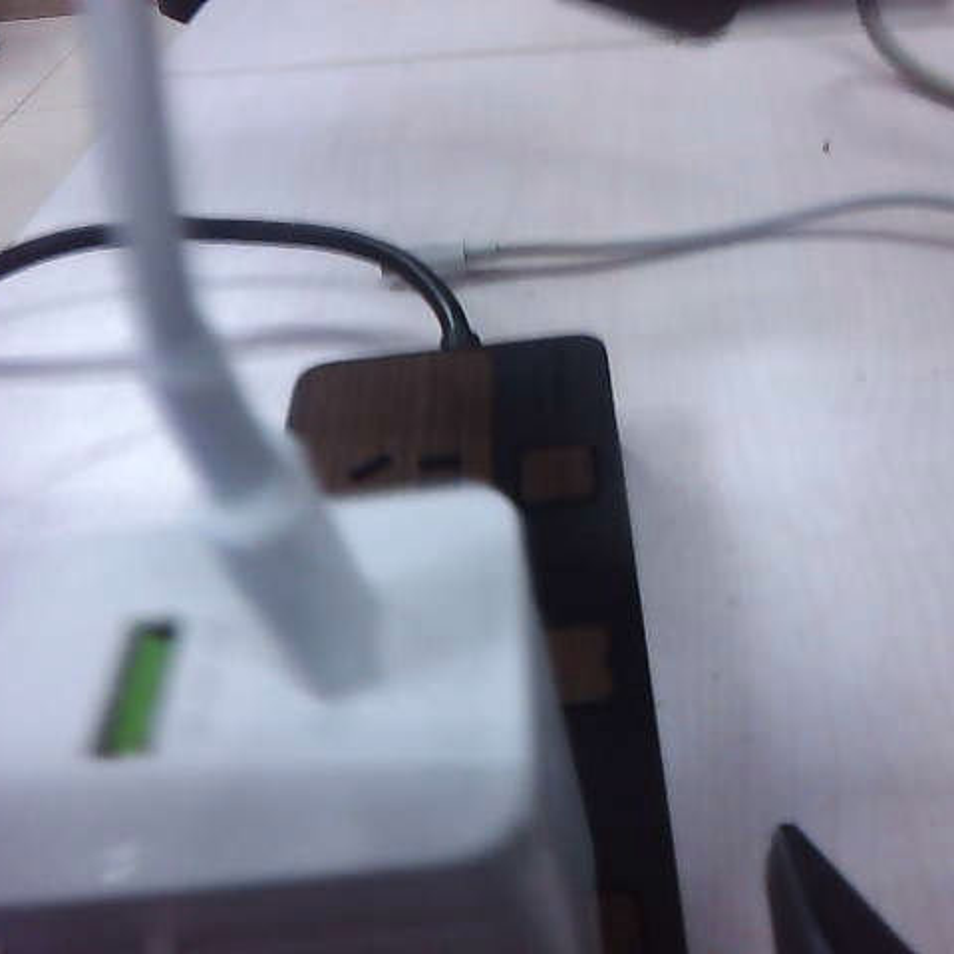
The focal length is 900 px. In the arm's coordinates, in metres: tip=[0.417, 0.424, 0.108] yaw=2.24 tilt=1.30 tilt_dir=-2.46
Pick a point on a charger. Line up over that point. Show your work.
Charger: at (253, 738)
Spot straight below the gripper: (475, 826)
Error right in the image ≈ -0.015 m
Error up in the image ≈ -0.004 m
Image right, in the arm's axes = (cos(yaw), sin(yaw)) = (cos(2.24), sin(2.24)) = (-0.620, 0.784)
Image up, in the arm's axes = (-sin(yaw), cos(yaw)) = (-0.784, -0.620)
Move = error right * image right + error up * image up = -0.015 * (-0.620, 0.784) + (-0.004) * (-0.784, -0.620) = (0.012, -0.009) m
Goal = tip + move = (0.417, 0.424) + (0.012, -0.009) = (0.429, 0.415) m
Distance to move = sqrt(0.012^2 + (-0.009)^2) = 0.015 m
Lined up before moving (within 0.02 m)? 0.015 < 0.02, so yes
